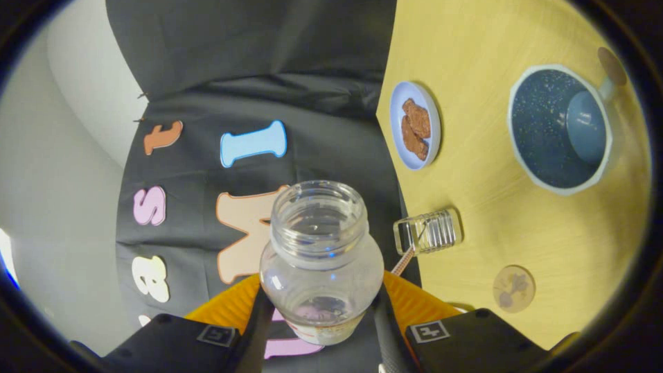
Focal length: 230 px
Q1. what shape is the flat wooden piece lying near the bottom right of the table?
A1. it's round, like a flat disc.

Q2. Is the point at (266, 299) farther from the camera than the point at (443, 245), or is it the other way around?
A2. point at (443, 245)

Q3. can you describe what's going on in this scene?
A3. a gripper with orange and black fingers is at a clear, open jar. on one side is a light wood-look table with a small dish of brown pieces, a dark speckled mug-like container, a metal grater-like tool and a wooden disc. on the other side, colorful letters are spread over black fabric.

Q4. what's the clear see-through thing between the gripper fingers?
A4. an empty clear jar

Q5. In this picture, how far from the camera is the point at (300, 211) (centimeters)? Just the number.
A5. 9.4

Q6. How far does the small pale blue plate at (415, 125) lie from the point of view of this shot (centimeters)? Just the number.
A6. 42.6

